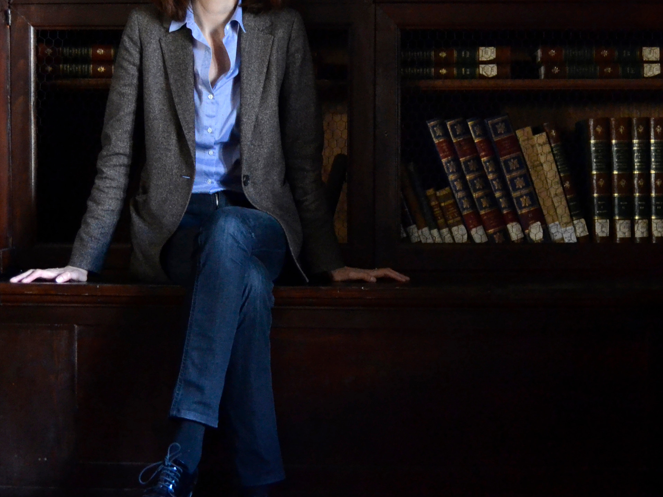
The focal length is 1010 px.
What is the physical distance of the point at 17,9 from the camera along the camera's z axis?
262 centimetres

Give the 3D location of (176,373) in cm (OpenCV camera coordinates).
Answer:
(-34, 27, 227)

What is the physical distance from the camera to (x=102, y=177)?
2.31m

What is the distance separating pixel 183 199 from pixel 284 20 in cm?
48

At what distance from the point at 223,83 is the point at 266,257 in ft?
1.44

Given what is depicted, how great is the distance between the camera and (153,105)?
2313 millimetres

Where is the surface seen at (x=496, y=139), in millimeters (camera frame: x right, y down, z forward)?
(428, -284, 2594)

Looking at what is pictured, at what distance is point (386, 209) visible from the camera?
2.56 metres

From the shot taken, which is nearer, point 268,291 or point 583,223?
point 268,291

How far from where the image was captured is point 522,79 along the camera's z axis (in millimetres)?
2589

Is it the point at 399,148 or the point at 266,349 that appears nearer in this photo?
the point at 266,349

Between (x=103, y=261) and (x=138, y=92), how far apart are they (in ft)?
1.31

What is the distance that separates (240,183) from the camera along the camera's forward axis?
7.63 ft

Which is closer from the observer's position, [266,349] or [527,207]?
[266,349]

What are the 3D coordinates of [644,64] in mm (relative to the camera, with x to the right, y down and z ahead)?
(810, -478, 2557)

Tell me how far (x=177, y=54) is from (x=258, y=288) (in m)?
0.64

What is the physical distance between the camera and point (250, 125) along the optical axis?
7.53ft

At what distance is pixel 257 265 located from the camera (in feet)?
6.66

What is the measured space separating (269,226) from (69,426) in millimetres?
638

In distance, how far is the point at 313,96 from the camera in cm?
238

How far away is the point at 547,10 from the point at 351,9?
0.49m
